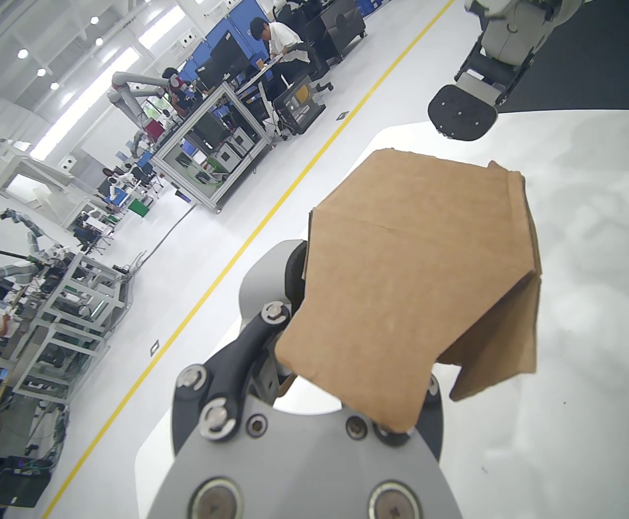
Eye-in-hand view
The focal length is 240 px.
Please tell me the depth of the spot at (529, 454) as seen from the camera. About 0.6 ft from the camera.
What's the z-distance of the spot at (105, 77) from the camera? That's 18.5 ft.
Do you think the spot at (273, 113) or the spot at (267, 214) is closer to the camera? I'd say the spot at (267, 214).
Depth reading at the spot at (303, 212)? The camera is 5.9 ft from the spot at (303, 212).
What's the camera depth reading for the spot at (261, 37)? About 8.3 ft from the camera.
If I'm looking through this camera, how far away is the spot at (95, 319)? Looks like 9.8 ft.
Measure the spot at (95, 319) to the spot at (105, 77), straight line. I get 22.0 ft.
